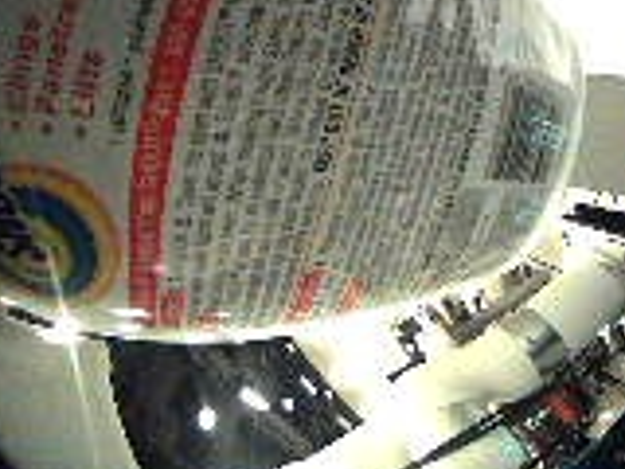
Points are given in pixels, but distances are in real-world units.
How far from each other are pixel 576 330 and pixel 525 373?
0.08 m

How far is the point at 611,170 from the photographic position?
0.497ft

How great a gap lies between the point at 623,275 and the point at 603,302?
44 mm

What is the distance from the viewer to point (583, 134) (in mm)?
161

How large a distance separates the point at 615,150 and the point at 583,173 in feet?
0.16

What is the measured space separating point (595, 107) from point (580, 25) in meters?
0.09

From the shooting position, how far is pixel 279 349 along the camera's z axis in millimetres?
6962

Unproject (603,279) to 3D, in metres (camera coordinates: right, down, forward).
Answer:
(0.334, 0.094, 0.259)

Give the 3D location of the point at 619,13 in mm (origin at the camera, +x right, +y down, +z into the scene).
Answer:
(139, -90, 57)

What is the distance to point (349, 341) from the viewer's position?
663.3 centimetres

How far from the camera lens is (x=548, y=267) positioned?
1.61 meters

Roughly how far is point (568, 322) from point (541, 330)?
3.4 cm

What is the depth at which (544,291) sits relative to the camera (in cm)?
31.3

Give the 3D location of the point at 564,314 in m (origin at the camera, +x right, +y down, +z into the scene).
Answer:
(0.270, 0.122, 0.272)

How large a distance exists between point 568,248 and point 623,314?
0.419 ft

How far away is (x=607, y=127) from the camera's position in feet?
0.44

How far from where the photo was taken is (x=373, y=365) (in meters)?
6.13

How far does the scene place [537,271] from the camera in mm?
1756
